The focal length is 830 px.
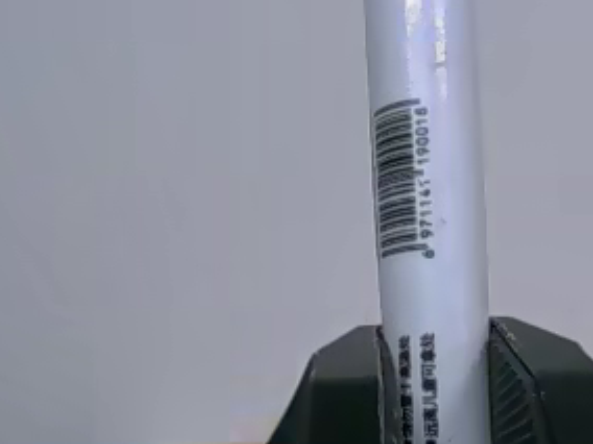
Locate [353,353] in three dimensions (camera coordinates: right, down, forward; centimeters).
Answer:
(0.6, 1.3, 8.2)

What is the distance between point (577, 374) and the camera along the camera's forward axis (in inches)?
2.92

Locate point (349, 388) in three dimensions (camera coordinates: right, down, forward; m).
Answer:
(0.005, 0.015, 0.072)

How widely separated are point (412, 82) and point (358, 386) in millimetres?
40

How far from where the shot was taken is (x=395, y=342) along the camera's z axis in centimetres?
9.1

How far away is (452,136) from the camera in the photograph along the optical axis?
0.313 feet

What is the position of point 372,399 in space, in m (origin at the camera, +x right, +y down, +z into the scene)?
(0.007, 0.016, 0.070)

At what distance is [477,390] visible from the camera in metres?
0.089

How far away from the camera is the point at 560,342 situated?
8.3cm

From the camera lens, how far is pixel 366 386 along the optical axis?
0.237 ft

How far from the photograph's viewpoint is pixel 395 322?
0.092 metres

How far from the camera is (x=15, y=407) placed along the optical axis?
848 mm

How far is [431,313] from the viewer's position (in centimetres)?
9.1
